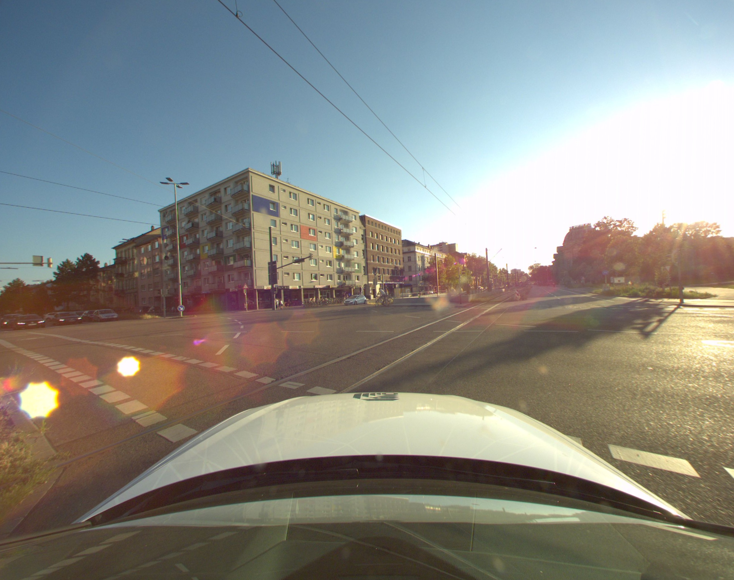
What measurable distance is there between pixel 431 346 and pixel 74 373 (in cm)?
814

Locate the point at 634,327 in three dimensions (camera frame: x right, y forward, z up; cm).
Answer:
(809, 848, -121)

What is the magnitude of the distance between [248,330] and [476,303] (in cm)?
1861

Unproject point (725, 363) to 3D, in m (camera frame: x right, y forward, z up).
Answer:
(6.01, 4.66, -1.26)

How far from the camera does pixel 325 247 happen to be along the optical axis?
5444cm

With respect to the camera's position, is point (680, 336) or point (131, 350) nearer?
point (680, 336)

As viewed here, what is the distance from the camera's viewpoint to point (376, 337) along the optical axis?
9224 millimetres

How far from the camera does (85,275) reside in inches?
2665

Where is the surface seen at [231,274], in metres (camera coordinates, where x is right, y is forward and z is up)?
(-22.35, 43.73, 2.22)

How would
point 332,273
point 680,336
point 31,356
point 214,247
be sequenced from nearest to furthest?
point 680,336, point 31,356, point 214,247, point 332,273

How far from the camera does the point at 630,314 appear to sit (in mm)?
11897

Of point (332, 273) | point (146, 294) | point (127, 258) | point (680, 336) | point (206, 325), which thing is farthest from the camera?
point (127, 258)

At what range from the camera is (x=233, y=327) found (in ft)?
45.6

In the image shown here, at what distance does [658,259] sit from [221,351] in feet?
129

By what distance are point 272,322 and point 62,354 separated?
8038mm

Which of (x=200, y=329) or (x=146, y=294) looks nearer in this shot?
(x=200, y=329)

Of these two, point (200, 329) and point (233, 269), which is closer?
point (200, 329)

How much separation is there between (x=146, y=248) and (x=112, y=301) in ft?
79.5

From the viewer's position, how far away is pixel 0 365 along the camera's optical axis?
7.17m

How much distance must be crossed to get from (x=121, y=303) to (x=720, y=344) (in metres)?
95.0

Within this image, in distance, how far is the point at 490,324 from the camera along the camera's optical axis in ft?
35.0

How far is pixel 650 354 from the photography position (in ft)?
17.6

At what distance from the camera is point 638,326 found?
8.80 metres
